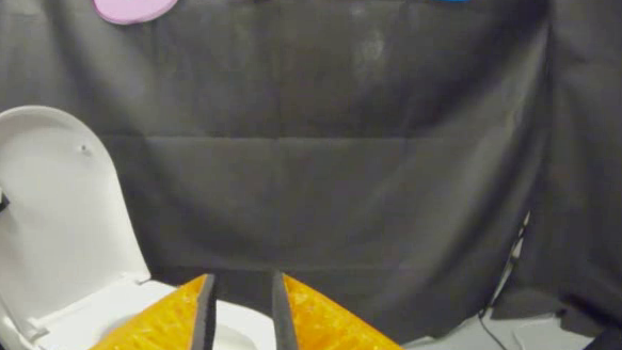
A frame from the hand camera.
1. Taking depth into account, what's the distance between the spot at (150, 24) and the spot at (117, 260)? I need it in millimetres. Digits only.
624
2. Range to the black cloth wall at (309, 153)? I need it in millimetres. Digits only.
804
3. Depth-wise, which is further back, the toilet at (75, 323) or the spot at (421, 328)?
spot at (421, 328)
